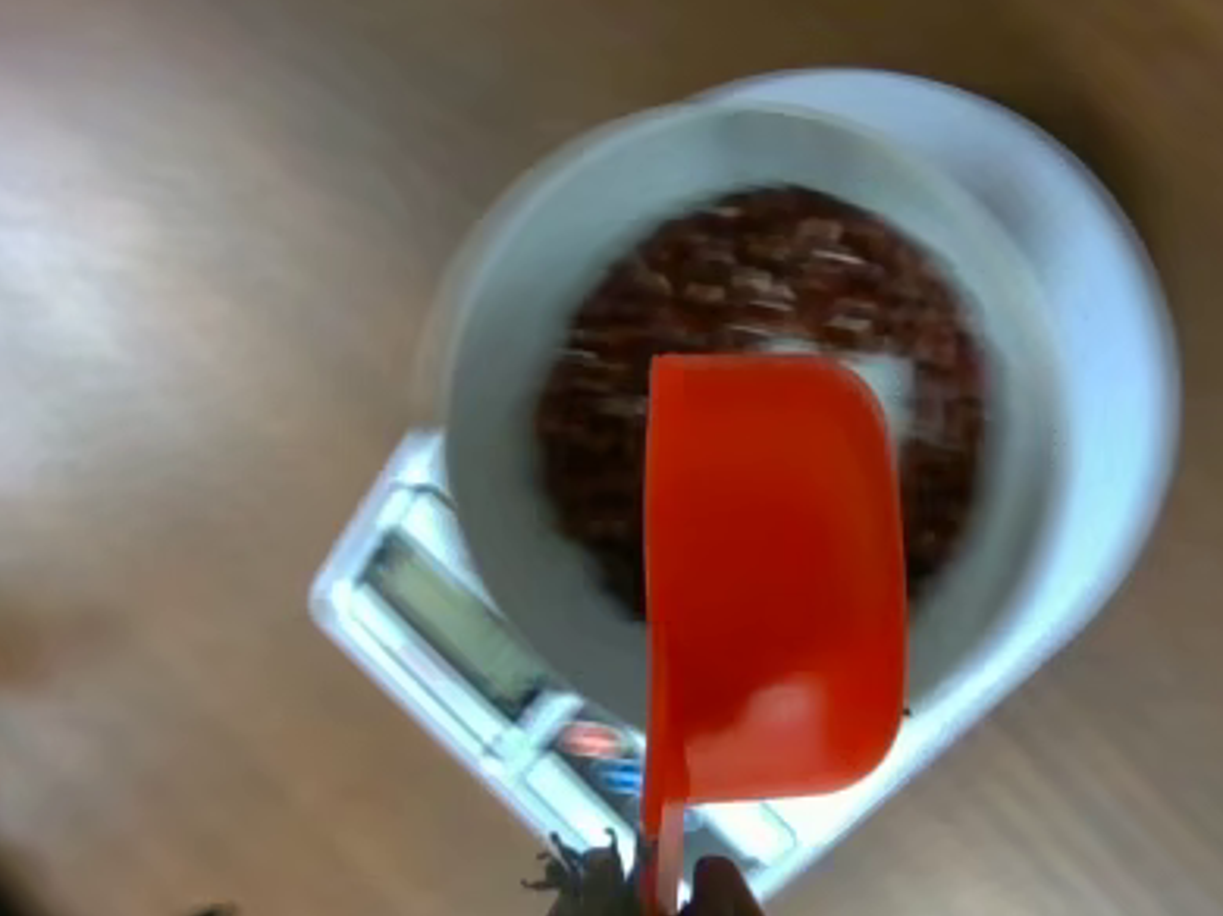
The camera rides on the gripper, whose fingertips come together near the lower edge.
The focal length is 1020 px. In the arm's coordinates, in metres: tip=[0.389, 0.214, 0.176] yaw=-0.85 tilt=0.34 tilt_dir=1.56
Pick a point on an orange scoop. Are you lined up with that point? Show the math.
Orange scoop: pixel (769, 497)
Where the gripper would land: (858, 530)
Offset right in the picture: about 0.005 m, after correcting for the viewing angle (in raw pixels, the point is left of the landing spot)
Offset up in the picture: about 0.036 m
Picture right, in the arm's axes = (cos(yaw), sin(yaw)) = (cos(-0.85), sin(-0.85)) = (0.660, -0.751)
Picture up, in the arm's axes = (-sin(yaw), cos(yaw)) = (0.751, 0.660)
Move = offset right * picture right + offset up * picture up = 0.005 * (0.660, -0.751) + 0.036 * (0.751, 0.660) = (0.030, 0.020) m
Goal = tip + move = (0.389, 0.214) + (0.030, 0.020) = (0.419, 0.234) m
Distance to move = sqrt(0.030^2 + 0.020^2) = 0.036 m
Lined up (within 0.02 m)? 0.036 >= 0.02, so no
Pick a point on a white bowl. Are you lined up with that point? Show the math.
White bowl: pixel (678, 155)
Where the gripper would land: (858, 530)
Offset right in the picture: about -0.029 m
Offset up in the picture: about 0.084 m
Picture right, in the arm's axes = (cos(yaw), sin(yaw)) = (cos(-0.85), sin(-0.85)) = (0.660, -0.751)
Picture up, in the arm's axes = (-sin(yaw), cos(yaw)) = (0.751, 0.660)
Move = offset right * picture right + offset up * picture up = -0.029 * (0.660, -0.751) + 0.084 * (0.751, 0.660) = (0.044, 0.077) m
Goal = tip + move = (0.389, 0.214) + (0.044, 0.077) = (0.433, 0.291) m
Distance to move = sqrt(0.044^2 + 0.077^2) = 0.089 m
Lined up (within 0.02 m)? 0.089 >= 0.02, so no
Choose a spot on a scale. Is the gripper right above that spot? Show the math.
Scale: pixel (402, 607)
Where the gripper would land: (858, 530)
Offset right in the picture: about -0.129 m
Offset up in the picture: about -0.027 m
Picture right, in the arm's axes = (cos(yaw), sin(yaw)) = (cos(-0.85), sin(-0.85)) = (0.660, -0.751)
Picture up, in the arm's axes = (-sin(yaw), cos(yaw)) = (0.751, 0.660)
Move = offset right * picture right + offset up * picture up = -0.129 * (0.660, -0.751) + (-0.027) * (0.751, 0.660) = (-0.105, 0.079) m
Goal = tip + move = (0.389, 0.214) + (-0.105, 0.079) = (0.284, 0.293) m
Distance to move = sqrt((-0.105)^2 + 0.079^2) = 0.131 m
Lined up (within 0.02 m)? 0.131 >= 0.02, so no
